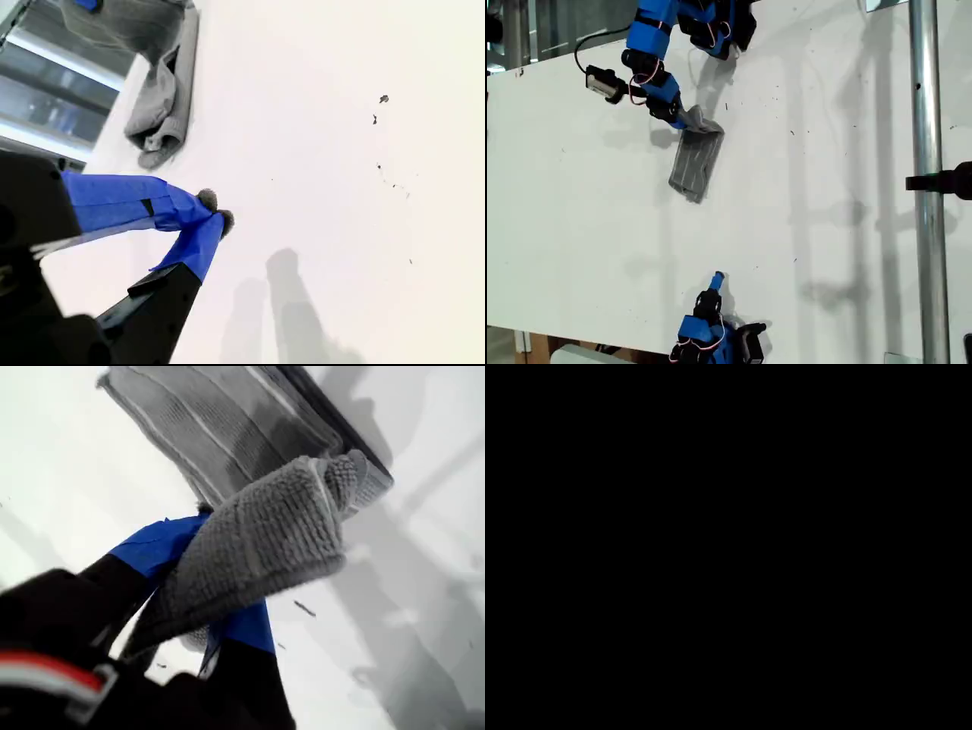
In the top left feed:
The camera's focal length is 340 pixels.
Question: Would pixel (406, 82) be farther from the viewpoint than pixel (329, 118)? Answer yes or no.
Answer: No

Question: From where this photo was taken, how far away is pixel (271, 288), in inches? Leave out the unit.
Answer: 6.3

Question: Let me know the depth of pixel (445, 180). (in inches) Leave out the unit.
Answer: 4.3

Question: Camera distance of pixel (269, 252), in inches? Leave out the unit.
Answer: 6.6

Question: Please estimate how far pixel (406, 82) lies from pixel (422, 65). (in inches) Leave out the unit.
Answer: 0.3

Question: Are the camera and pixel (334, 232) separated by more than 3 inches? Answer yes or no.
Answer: Yes

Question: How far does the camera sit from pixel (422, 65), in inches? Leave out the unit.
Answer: 5.1

